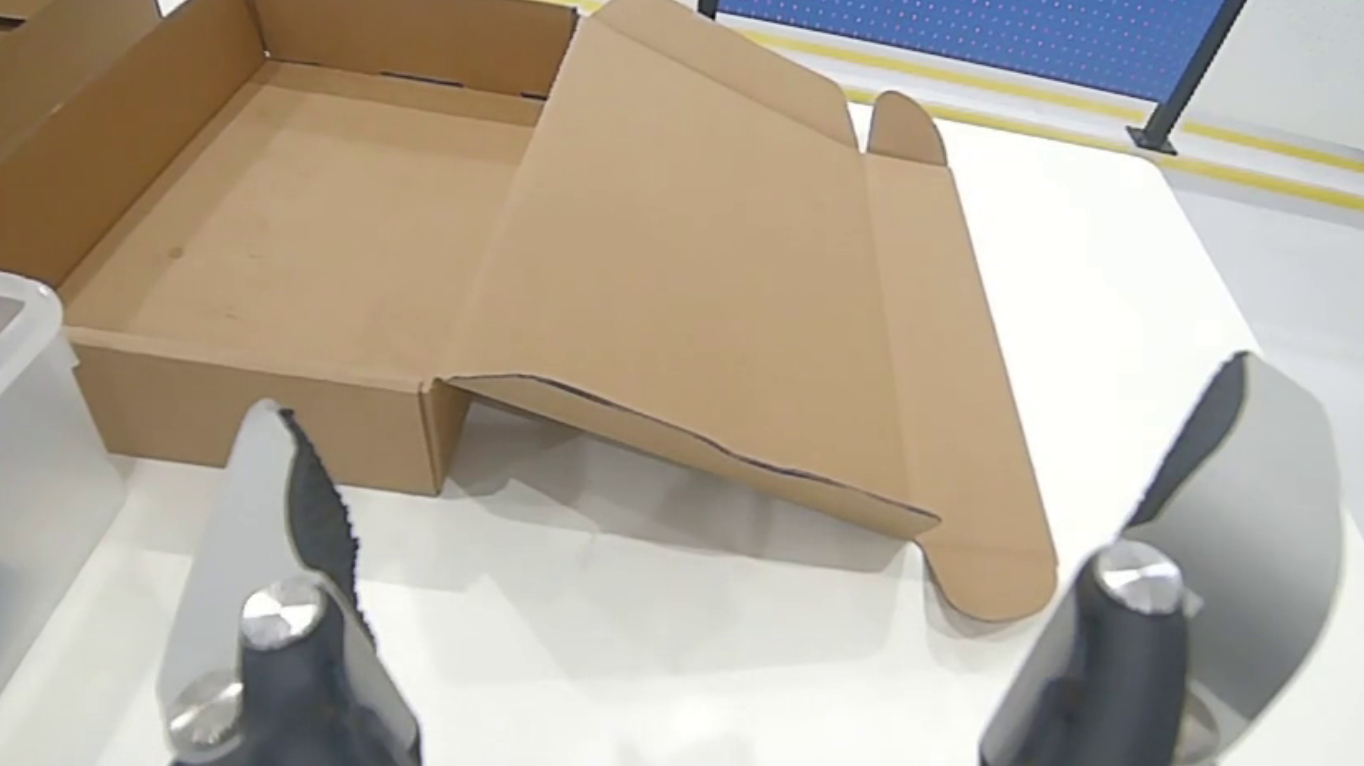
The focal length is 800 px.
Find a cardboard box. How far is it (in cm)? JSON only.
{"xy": [327, 197], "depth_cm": 42.7}
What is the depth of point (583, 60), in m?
0.44
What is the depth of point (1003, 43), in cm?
233.1
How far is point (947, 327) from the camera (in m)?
0.43
